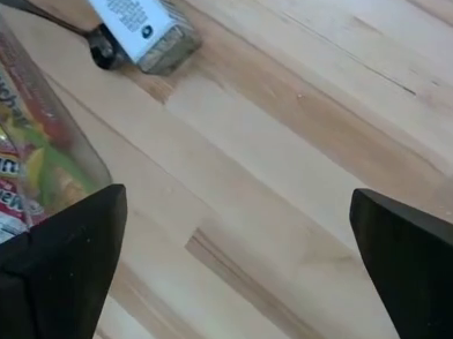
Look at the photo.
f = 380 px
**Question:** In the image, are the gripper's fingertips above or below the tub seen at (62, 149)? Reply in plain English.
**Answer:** The gripper's fingertips appear below the tub seen at (62, 149) in the image.

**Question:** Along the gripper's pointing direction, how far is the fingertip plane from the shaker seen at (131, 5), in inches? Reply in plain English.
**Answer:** 7.1 inches from the fingertips.

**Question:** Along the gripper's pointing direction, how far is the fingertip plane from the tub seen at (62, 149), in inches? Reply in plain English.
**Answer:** 8.0 inches from the fingertips.

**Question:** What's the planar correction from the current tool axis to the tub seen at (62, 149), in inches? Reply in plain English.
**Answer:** Go 5.3 inches left and 2.6 inches down.

